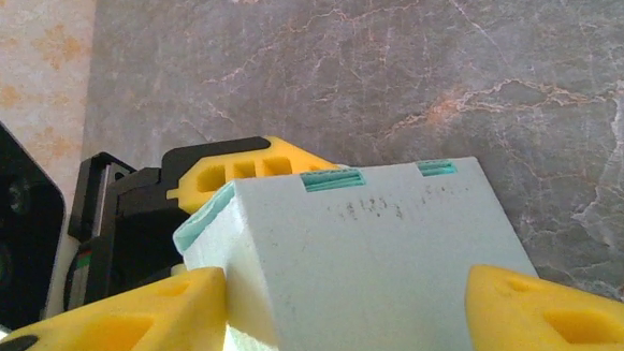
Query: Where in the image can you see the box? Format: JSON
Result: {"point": [374, 281]}
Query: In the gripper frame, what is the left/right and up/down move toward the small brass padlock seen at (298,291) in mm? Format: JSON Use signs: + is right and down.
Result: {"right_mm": null, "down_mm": null}
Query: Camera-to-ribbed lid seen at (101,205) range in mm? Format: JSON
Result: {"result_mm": null}
